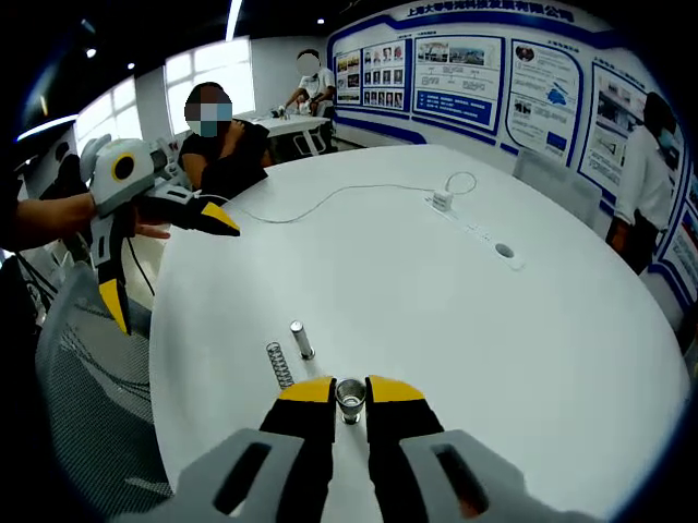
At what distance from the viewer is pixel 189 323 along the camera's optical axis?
0.828 ft

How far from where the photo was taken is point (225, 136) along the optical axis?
735 millimetres

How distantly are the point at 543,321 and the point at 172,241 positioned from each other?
28.24 inches

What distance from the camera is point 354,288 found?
0.303 metres

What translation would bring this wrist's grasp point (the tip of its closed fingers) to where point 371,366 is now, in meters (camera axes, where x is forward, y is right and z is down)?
(0.097, 0.015, 0.038)

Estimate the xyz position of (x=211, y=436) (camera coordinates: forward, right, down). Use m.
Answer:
(0.152, -0.142, 0.168)

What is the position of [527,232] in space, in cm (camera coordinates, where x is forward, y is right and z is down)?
(41.5, 40.3, -8.6)

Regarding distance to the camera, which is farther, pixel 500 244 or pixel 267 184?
pixel 267 184

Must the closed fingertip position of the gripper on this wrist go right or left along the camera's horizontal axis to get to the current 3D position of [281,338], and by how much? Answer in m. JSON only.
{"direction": "left", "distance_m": 0.085}

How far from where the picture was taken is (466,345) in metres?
0.233

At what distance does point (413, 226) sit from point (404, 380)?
288mm

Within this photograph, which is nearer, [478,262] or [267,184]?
[478,262]

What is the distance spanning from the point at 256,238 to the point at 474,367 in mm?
394

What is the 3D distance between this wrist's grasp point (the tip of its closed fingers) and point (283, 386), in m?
0.119

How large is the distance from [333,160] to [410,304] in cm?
62.0

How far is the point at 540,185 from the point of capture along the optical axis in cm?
65.3

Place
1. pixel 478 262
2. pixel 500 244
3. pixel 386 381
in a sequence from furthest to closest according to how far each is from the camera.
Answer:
pixel 500 244 > pixel 478 262 > pixel 386 381

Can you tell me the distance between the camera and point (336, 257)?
348 millimetres

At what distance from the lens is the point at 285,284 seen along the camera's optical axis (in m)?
0.306

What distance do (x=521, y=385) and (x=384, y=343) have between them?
17.7 centimetres

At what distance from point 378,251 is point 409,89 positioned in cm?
289.9

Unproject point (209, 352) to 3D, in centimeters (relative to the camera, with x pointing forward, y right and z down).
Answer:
(22.5, -17.1, 9.9)

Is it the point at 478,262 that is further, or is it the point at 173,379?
the point at 478,262

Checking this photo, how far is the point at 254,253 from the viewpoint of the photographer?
358 millimetres

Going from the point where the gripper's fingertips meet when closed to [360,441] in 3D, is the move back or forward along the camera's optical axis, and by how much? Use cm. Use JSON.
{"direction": "forward", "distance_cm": 3.9}

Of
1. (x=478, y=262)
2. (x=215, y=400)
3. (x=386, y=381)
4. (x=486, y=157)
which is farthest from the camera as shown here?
(x=486, y=157)

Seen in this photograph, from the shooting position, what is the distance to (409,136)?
8.409 ft
